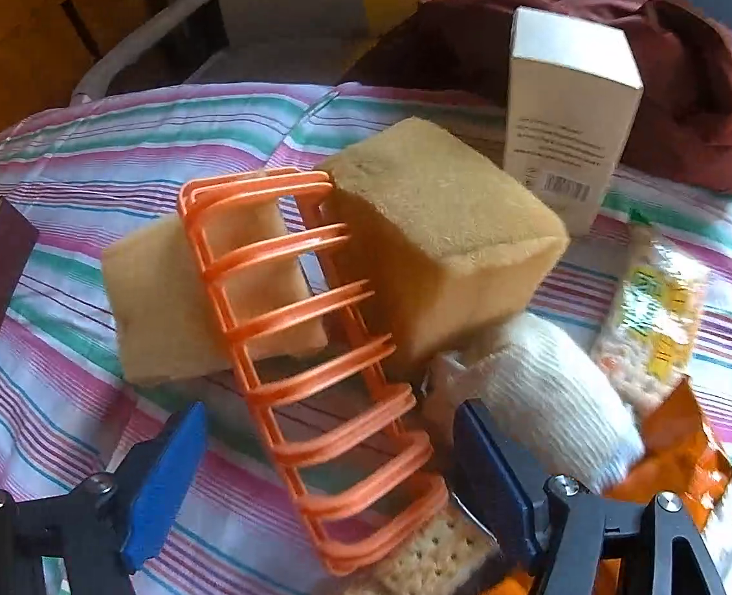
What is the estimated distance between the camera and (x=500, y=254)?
99 mm

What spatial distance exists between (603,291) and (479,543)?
12.6 cm

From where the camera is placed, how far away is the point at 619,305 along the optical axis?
0.154 metres

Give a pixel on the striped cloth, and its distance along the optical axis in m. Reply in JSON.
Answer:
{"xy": [85, 153], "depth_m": 0.316}

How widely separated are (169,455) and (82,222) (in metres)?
0.264

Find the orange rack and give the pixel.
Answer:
[325,366]

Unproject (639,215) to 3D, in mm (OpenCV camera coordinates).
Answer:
(157, -45, 184)

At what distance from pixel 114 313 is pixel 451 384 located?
0.393ft

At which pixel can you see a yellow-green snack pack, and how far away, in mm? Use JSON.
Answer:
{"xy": [655, 308], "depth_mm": 144}

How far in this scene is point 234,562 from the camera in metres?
0.132

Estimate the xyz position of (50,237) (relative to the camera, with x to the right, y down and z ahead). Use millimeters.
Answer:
(-267, -52, 258)

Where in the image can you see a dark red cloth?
(707,88)

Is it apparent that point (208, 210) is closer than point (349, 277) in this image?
Yes

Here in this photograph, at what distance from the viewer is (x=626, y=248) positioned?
17.6 cm

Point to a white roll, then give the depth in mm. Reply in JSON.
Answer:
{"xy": [558, 399], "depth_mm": 111}

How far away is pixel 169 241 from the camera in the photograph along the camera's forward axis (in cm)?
11.7

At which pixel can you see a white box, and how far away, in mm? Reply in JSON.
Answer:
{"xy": [571, 114], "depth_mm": 124}

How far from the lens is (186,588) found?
126 millimetres

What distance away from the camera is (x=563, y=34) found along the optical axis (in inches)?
4.68

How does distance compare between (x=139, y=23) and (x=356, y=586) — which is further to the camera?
(x=139, y=23)

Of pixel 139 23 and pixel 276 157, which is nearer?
pixel 276 157

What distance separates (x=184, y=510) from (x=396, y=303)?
130 millimetres

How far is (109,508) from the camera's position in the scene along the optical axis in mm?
60
